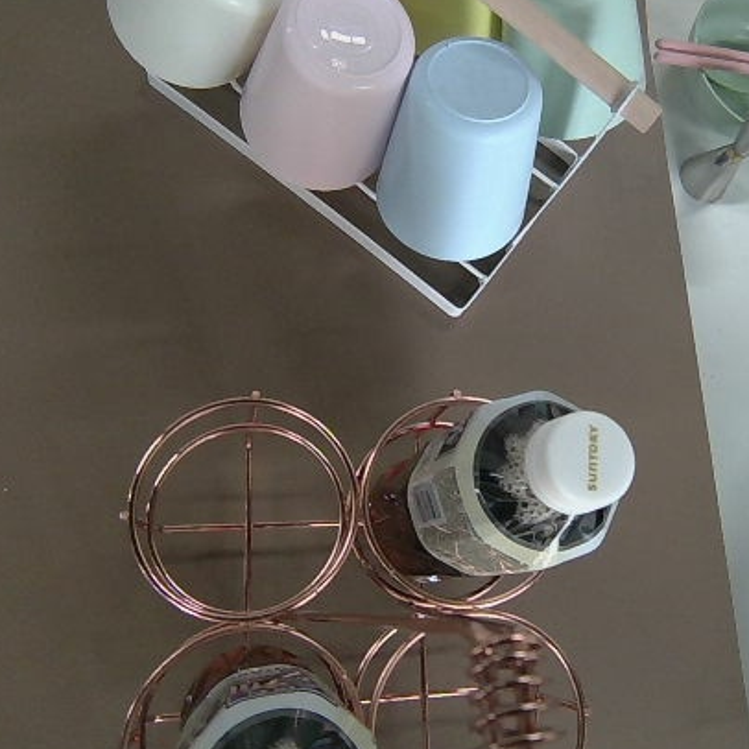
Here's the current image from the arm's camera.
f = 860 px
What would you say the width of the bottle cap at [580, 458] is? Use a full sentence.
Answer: The breadth of the bottle cap at [580, 458] is about 3.7 centimetres.
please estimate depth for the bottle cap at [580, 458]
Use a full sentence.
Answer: The distance from the camera to the bottle cap at [580, 458] is 28.6 centimetres.
